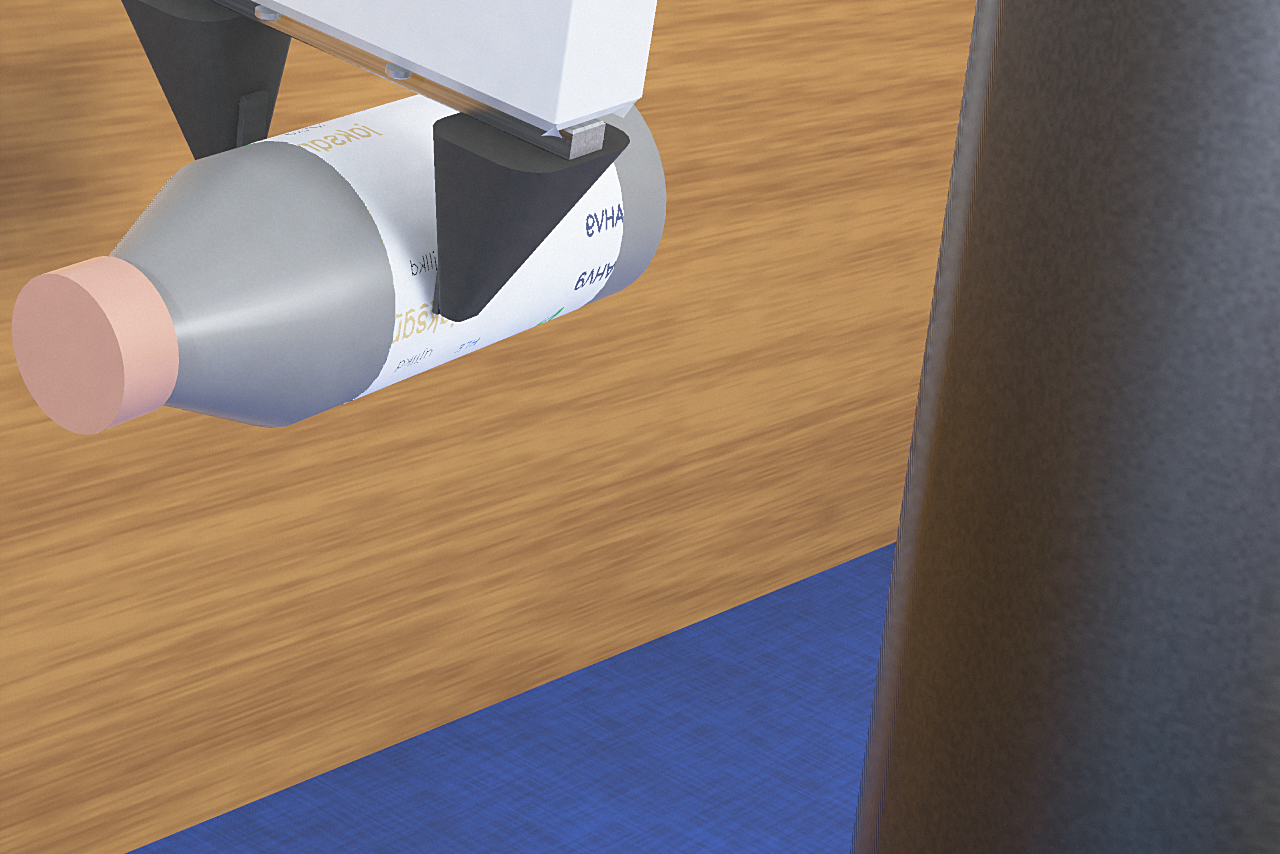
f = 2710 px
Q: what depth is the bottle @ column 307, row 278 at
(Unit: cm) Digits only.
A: 49.8
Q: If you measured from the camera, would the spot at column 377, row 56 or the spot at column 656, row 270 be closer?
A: spot at column 377, row 56
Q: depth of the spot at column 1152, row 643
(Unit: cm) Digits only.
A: 20.4
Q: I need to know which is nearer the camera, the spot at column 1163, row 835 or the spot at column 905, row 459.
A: spot at column 1163, row 835
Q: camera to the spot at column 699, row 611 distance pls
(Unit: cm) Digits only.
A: 100.5
